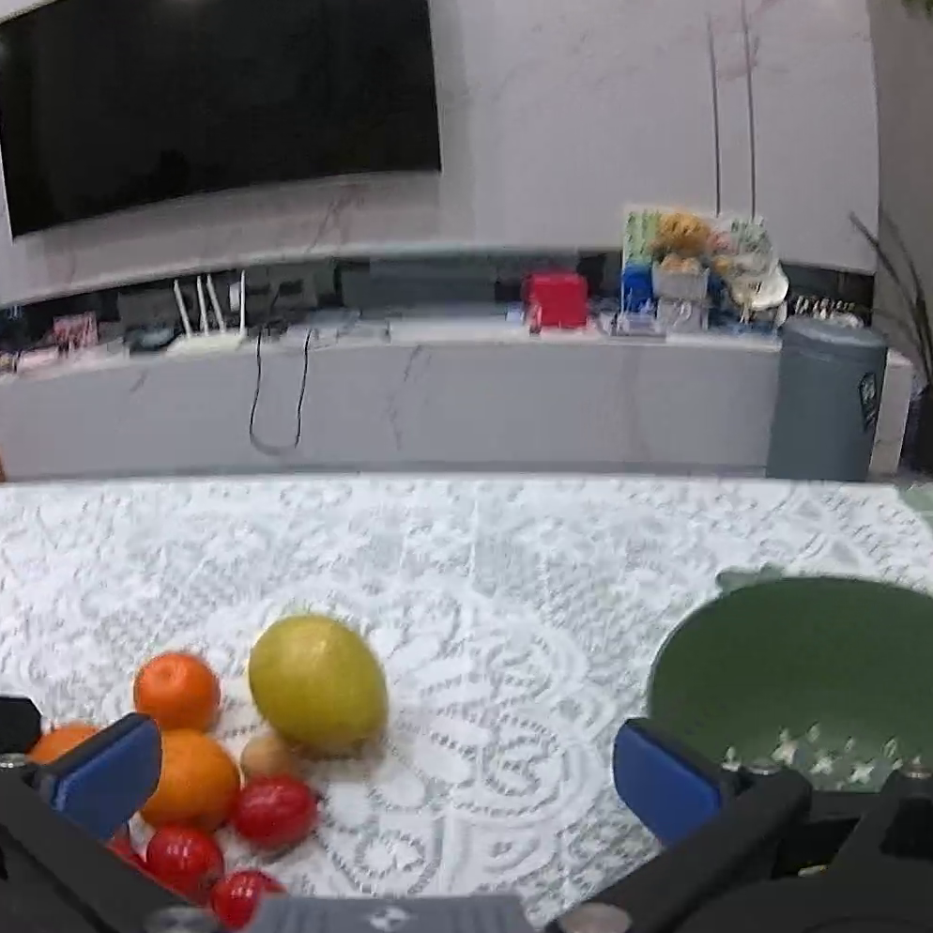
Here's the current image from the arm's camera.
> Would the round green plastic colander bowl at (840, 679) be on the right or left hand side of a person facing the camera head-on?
Left.
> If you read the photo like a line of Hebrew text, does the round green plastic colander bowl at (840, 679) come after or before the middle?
Before.
